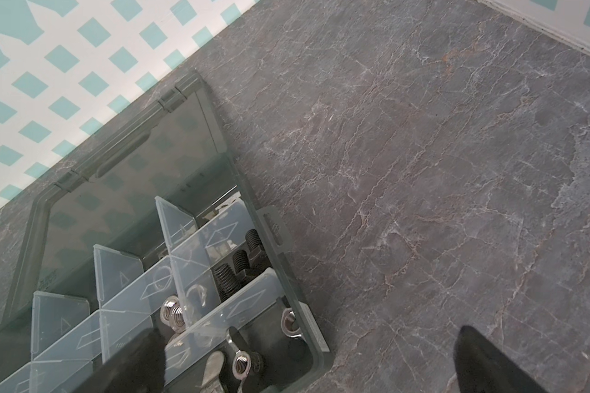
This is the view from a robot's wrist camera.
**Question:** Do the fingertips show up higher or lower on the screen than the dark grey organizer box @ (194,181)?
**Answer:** The fingertips are lower in the photo.

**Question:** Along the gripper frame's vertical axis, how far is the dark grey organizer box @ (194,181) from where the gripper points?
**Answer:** It's 5.4 centimetres down.

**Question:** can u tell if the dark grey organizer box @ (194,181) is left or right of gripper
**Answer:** Left, as far as I can tell.

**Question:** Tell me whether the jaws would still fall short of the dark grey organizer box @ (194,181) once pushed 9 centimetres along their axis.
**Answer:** yep

